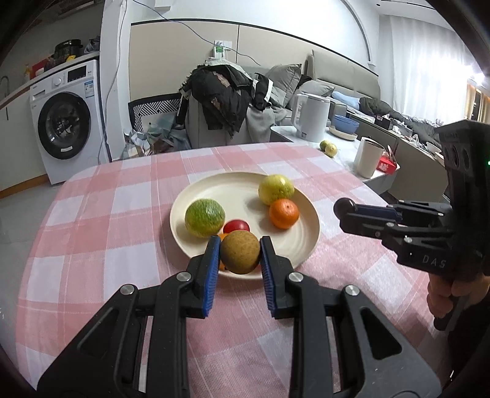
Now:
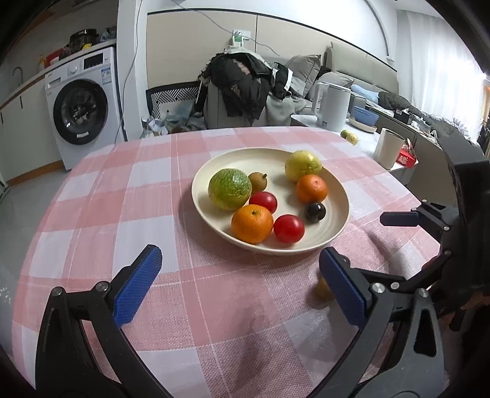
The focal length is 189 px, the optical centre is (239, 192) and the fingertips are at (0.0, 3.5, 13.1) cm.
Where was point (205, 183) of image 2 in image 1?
[183, 211]
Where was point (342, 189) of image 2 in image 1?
[314, 210]
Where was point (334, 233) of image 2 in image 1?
[306, 254]
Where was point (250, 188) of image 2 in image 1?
[223, 217]
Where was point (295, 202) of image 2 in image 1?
[268, 226]
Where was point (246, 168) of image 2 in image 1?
[222, 193]
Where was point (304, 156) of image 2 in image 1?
[276, 180]
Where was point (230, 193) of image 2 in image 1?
[203, 224]
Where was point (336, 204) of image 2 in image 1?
[307, 226]
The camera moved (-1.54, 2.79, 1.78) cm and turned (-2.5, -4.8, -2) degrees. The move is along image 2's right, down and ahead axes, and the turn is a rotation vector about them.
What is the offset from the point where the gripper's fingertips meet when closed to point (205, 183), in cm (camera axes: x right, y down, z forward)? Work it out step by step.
Match in image 1: (183, 211)
Lens distortion: small
Without the rotation = (183, 211) rotated by (2.5, 4.8, 2) degrees = (200, 201)
Shift in y = 201 - 183 = 18 px
Pixels from centre = 201 - 192 = 9 px
Depth = (focal length * move down - pixels from centre * move ahead) / shift = (189 * 2.79 - 9 * 1.78) / 18 = (527.31 - 16.02) / 18 = 511.29 / 18 = 28.4 cm
Right of the camera = (x - centre x) * depth / focal length = (205 - 239) * 28.4 / 189 = -5.1 cm
Down from the camera = (y - centre y) * depth / focal length = (183 - 192) * 28.4 / 189 = -1.4 cm
Offset = (right, down, depth) - fingertips = (-5.1, -1.4, 28.4) - (0.0, 3.5, 13.1) = (-5.1, -4.9, 15.3) cm
Would the fingertips close on that exact spot? no
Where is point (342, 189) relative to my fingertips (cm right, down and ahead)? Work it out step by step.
Match in image 1: (314, 210)
Lens distortion: too large to triangulate
Depth ~ 26.6 cm
Right of the camera ~ 16.2 cm
Down from the camera ~ -0.5 cm
Offset = (right, down, depth) - fingertips = (16.2, -0.5, 26.6) - (0.0, 3.5, 13.1) = (16.2, -4.0, 13.5) cm
Would the fingertips close on that exact spot? no
